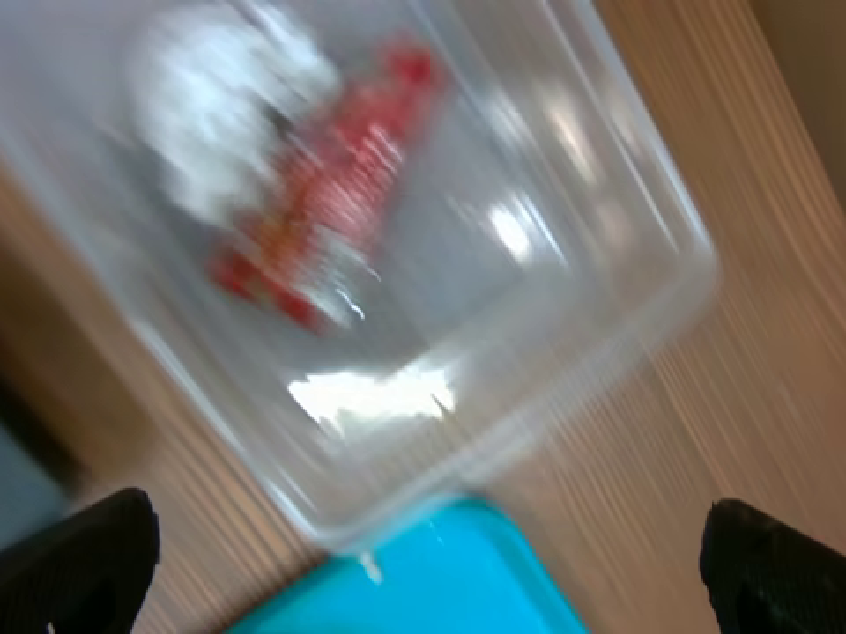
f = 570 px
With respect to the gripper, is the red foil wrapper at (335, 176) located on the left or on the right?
left
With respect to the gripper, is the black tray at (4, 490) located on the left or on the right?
left
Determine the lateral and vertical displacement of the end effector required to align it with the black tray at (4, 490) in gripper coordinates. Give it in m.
left: 0.195, down: 0.112
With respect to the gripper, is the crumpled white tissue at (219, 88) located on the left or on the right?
left
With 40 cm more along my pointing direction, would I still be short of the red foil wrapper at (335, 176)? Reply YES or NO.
NO
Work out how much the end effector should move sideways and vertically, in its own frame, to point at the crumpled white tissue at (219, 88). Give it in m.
left: 0.092, up: 0.053
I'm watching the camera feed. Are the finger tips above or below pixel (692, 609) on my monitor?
above
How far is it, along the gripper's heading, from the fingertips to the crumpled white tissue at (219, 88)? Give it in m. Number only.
0.195
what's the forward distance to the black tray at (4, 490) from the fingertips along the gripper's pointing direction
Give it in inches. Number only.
5.0
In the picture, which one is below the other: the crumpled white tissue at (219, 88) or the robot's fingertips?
the robot's fingertips
